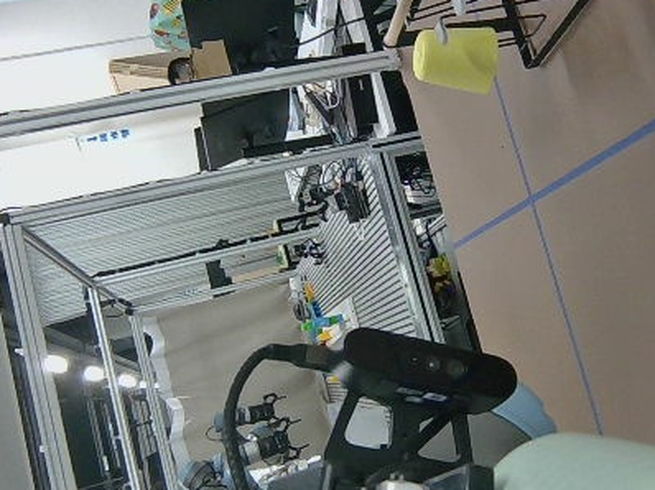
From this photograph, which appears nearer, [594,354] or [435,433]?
[435,433]

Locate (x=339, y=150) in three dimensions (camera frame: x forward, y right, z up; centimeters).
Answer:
(205.5, 3.4, 25.6)

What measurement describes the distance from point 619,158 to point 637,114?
66 millimetres

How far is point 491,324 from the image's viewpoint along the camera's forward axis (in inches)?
52.35

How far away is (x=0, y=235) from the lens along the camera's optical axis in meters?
2.02

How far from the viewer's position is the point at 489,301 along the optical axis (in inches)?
51.60

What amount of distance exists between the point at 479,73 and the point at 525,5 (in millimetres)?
138

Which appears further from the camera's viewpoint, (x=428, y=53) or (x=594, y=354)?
(x=594, y=354)

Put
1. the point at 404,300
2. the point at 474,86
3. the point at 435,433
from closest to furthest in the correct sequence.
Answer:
the point at 435,433, the point at 474,86, the point at 404,300

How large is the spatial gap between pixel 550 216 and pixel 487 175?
20.8 cm

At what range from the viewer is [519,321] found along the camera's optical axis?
1193mm

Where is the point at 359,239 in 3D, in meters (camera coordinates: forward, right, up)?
(2.430, 0.104, 0.019)

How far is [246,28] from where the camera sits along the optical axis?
2.21 m

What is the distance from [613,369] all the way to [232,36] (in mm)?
1620

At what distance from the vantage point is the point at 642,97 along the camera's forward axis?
72.8cm

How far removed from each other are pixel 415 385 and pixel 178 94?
114.9 cm

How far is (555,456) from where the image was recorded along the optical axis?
0.755 ft

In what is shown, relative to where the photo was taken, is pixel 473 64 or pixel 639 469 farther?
pixel 473 64

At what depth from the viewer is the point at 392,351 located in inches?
13.27

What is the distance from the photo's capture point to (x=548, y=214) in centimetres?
99.4

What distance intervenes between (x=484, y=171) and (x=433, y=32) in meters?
0.40

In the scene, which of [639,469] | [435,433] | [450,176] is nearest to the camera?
[639,469]

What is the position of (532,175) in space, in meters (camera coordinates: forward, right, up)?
(1.018, 0.280, 0.096)
